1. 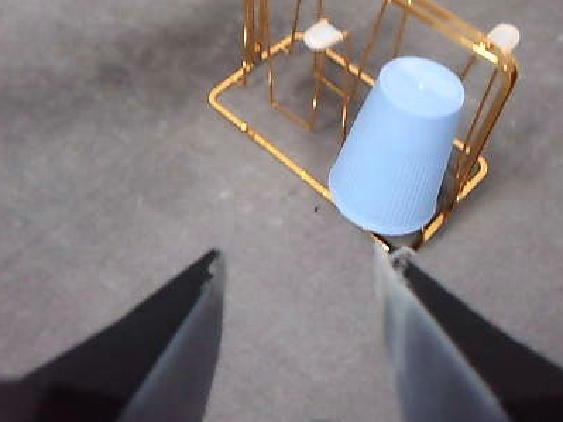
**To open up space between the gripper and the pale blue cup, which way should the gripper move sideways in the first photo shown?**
left

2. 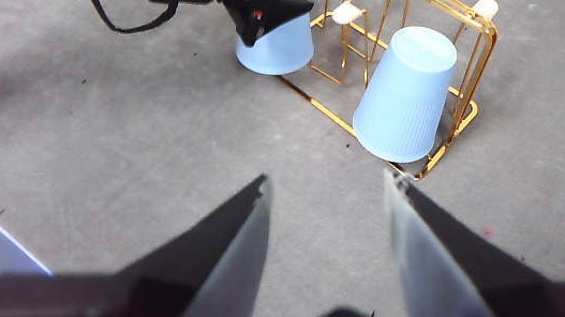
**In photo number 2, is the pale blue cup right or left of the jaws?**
right

